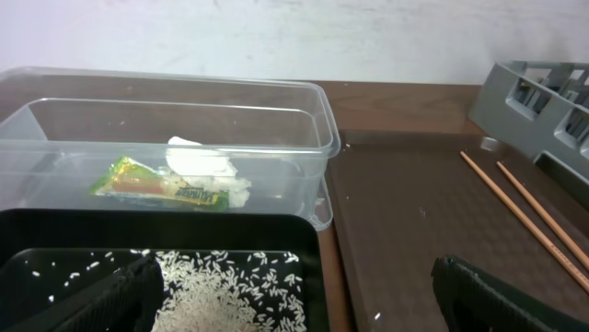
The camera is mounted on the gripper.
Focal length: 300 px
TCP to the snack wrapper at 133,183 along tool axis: 14.7 centimeters
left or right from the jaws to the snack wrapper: left
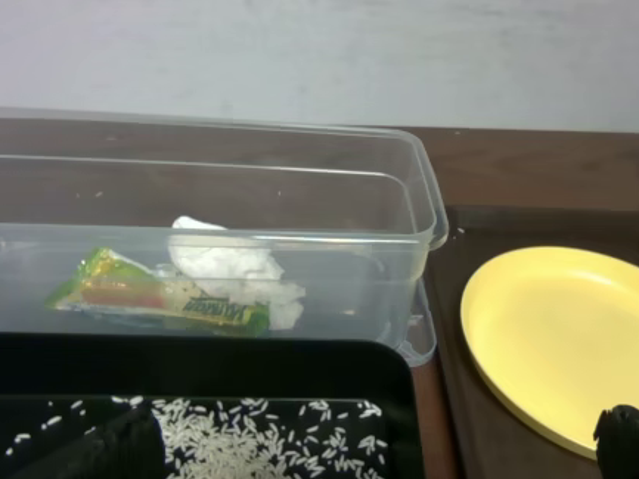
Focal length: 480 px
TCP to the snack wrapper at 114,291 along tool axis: 14.7 centimeters
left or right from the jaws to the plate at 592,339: right
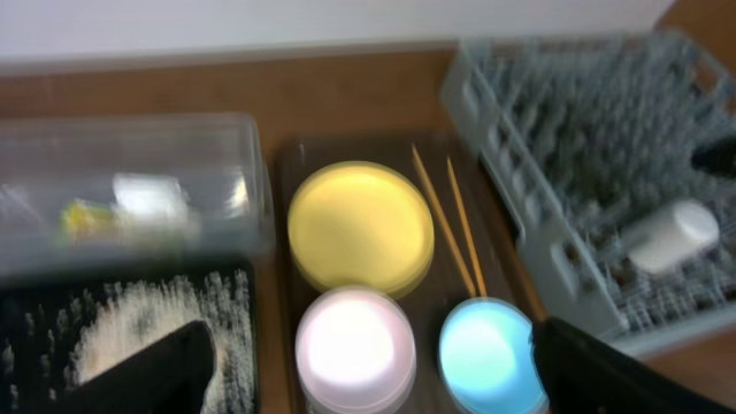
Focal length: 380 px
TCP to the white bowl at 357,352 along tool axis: 22.6 centimeters
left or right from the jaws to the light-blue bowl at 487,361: right
